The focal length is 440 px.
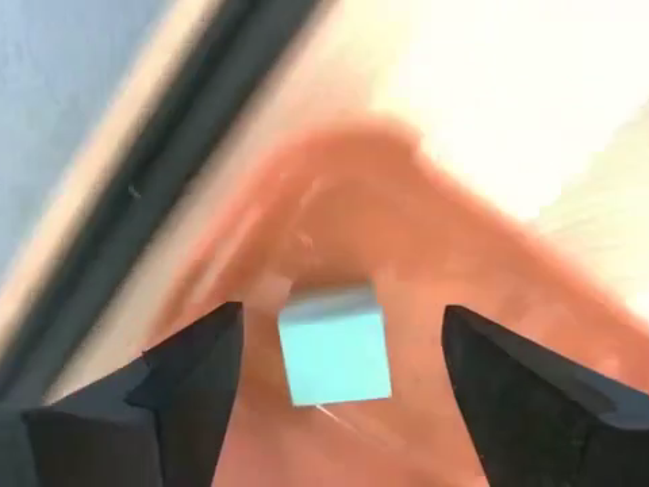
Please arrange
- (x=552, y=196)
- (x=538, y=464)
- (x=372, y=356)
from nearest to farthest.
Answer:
(x=538, y=464)
(x=372, y=356)
(x=552, y=196)

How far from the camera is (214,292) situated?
166 mm

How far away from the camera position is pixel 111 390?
0.063m

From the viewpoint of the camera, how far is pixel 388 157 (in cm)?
14.6

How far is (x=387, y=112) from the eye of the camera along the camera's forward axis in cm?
14.4

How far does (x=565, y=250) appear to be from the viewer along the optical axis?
152mm

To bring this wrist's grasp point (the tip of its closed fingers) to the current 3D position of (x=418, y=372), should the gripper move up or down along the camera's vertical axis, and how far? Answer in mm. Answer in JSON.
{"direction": "down", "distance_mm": 26}

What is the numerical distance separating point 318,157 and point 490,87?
2.33 inches

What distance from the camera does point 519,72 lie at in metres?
0.141

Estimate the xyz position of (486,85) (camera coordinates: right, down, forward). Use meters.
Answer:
(0.051, -0.050, 0.142)

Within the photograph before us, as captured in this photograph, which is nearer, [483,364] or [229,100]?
[483,364]

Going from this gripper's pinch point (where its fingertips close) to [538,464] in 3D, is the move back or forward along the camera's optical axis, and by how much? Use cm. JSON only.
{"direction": "back", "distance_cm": 4.0}

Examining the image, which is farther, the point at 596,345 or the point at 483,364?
the point at 596,345

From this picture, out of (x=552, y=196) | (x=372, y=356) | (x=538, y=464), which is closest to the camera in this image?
(x=538, y=464)

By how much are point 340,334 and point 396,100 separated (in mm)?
76

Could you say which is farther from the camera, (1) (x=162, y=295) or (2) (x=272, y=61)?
(1) (x=162, y=295)

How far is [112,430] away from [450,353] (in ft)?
0.250

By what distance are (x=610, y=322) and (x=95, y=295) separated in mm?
187

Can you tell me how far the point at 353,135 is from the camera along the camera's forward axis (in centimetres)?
14.7

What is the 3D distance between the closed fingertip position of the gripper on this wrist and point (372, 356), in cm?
2.5

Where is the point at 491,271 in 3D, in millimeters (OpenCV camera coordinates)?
(56, 9, 148)

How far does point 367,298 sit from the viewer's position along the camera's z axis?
138 mm

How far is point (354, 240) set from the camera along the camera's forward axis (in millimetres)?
150

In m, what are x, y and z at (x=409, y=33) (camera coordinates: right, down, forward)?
(0.026, -0.066, 0.138)

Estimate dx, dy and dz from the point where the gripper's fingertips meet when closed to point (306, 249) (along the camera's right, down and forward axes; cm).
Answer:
(-1.2, -1.8, 4.4)

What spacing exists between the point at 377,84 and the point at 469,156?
38 mm

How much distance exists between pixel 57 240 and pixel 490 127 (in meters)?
0.159
